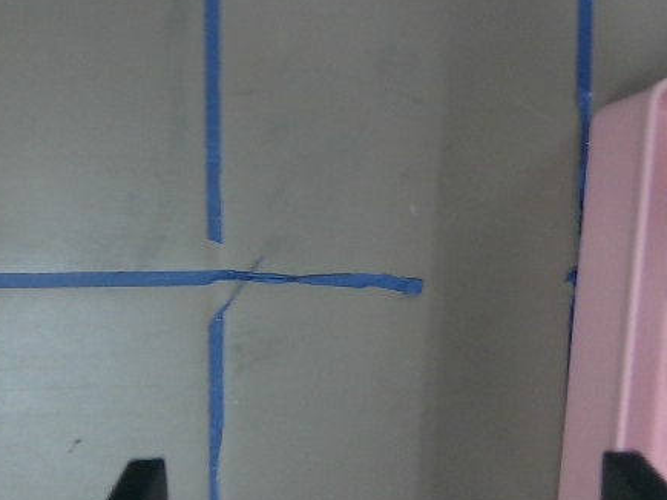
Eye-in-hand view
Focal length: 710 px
**Question:** For this photo, is pixel (626, 195) or pixel (557, 157) closer to the camera?
**Answer:** Pixel (626, 195).

**Question:** Let me know the depth of pixel (431, 477).
**Answer:** About 48.2 cm.

**Question:** Tell me the distance from the viewpoint to pixel (644, 453).
**Answer:** About 48.2 cm.

**Question:** What depth does the camera see pixel (313, 359) at?
**Answer:** About 47.1 cm.

**Question:** From this vantage point, how far off is pixel (459, 371)?
**Answer:** About 47.4 cm.

**Question:** How much distance separates the camera from pixel (535, 42)?
**Answer:** About 44.8 cm.

**Question:** how far is it pixel (557, 157) to pixel (431, 477)
**Answer:** About 22.7 cm.

